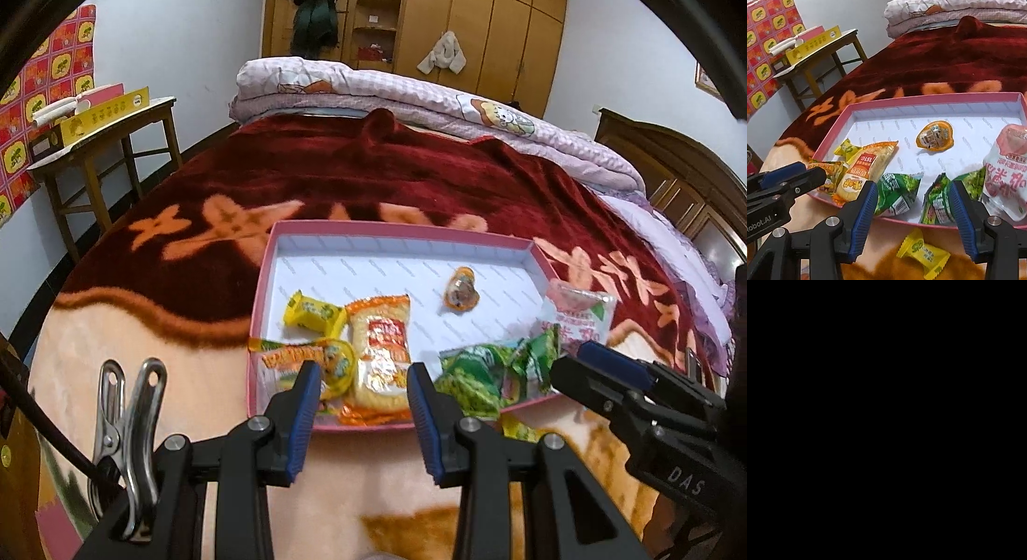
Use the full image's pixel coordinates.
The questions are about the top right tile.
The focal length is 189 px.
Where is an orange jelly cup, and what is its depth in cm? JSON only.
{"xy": [934, 135], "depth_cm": 22.9}
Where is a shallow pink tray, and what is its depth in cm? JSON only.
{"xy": [1023, 108], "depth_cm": 20.8}
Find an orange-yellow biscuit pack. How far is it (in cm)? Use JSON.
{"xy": [867, 166], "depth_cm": 21.5}
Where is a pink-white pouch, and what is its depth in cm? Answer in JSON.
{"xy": [1018, 172], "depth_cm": 13.0}
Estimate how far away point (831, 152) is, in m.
0.275
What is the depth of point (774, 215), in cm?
8.7
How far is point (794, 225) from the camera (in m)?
0.209
